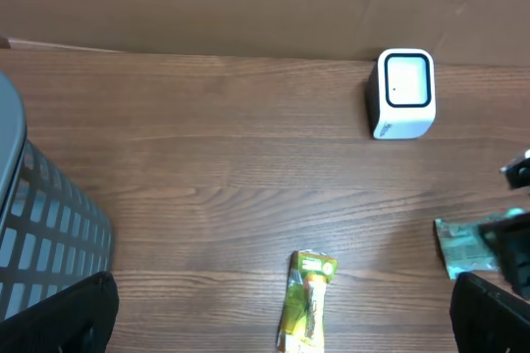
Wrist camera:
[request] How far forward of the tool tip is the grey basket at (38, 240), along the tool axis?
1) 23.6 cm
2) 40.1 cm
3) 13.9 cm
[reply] 3
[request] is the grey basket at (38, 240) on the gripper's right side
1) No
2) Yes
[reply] 1
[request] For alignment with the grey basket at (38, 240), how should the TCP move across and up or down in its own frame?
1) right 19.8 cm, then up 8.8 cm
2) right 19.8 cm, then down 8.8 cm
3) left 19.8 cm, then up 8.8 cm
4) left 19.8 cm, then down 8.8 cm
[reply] 4
